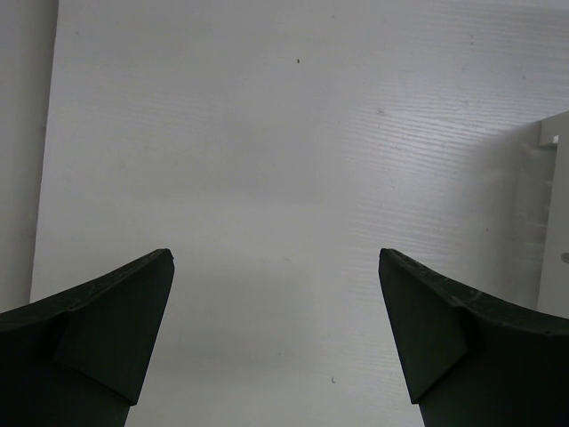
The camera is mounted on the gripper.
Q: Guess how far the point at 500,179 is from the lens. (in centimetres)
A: 24.9 centimetres, roughly.
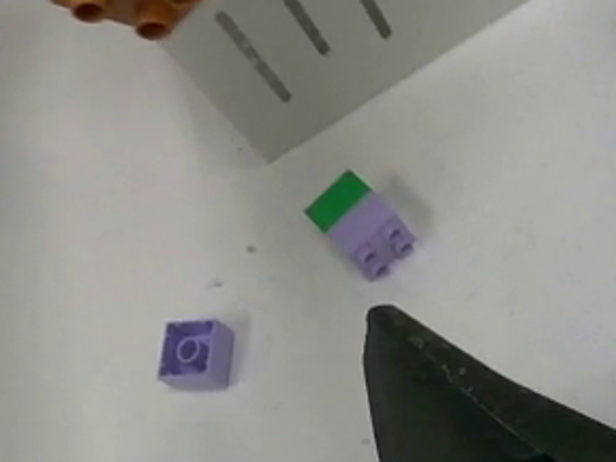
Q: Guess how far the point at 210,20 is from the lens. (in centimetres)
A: 40.0 centimetres, roughly.
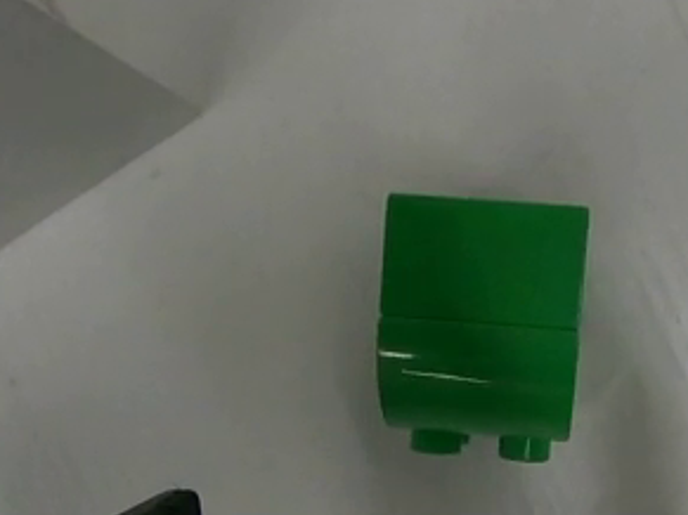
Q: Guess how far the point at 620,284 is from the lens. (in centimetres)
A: 18.5 centimetres, roughly.
